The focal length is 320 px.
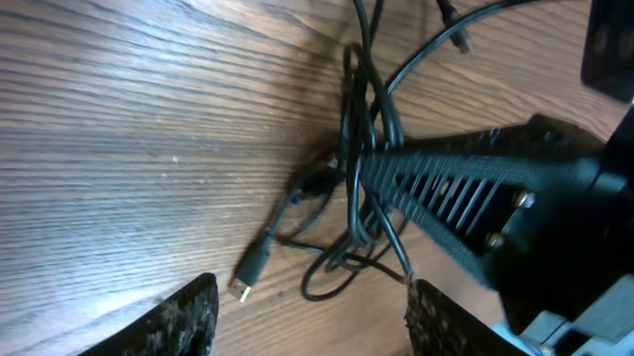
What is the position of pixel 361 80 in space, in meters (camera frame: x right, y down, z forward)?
(0.022, -0.050, 0.164)

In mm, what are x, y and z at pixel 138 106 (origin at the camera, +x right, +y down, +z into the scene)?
(-84, -34, 150)

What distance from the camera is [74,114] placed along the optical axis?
0.137 m

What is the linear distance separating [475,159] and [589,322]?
0.067 m

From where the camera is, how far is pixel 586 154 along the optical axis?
0.118 metres

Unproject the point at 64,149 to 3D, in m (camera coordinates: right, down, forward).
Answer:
(-0.111, -0.013, 0.140)

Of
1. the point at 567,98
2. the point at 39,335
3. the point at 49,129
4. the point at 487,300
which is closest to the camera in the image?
the point at 49,129

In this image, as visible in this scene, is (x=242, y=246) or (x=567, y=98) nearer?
(x=242, y=246)

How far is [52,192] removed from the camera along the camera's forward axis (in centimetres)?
14.3

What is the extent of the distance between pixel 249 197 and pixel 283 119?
5.3 cm

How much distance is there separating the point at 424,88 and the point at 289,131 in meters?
0.124

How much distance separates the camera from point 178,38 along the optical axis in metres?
0.149

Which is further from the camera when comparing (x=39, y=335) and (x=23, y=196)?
(x=39, y=335)

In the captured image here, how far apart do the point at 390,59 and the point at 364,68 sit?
7.2 centimetres

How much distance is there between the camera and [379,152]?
5.77 inches

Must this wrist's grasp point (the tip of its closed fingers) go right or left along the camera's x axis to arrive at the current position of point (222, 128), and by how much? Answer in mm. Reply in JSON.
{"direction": "left", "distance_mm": 51}

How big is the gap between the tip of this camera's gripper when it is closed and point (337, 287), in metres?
0.207

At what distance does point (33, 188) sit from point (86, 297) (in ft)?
0.217

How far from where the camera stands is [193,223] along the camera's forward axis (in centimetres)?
18.8

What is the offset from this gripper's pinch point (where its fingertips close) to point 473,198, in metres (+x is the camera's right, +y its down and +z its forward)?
(0.067, -0.025, 0.042)

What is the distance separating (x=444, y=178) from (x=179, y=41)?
0.136 meters

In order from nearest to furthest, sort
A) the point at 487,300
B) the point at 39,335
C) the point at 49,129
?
the point at 49,129
the point at 39,335
the point at 487,300

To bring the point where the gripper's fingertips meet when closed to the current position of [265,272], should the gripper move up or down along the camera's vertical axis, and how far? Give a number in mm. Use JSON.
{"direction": "down", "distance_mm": 35}

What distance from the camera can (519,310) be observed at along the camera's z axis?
0.127 m

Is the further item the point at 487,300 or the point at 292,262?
the point at 487,300

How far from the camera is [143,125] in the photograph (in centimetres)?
15.4

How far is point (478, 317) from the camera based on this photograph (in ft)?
1.847
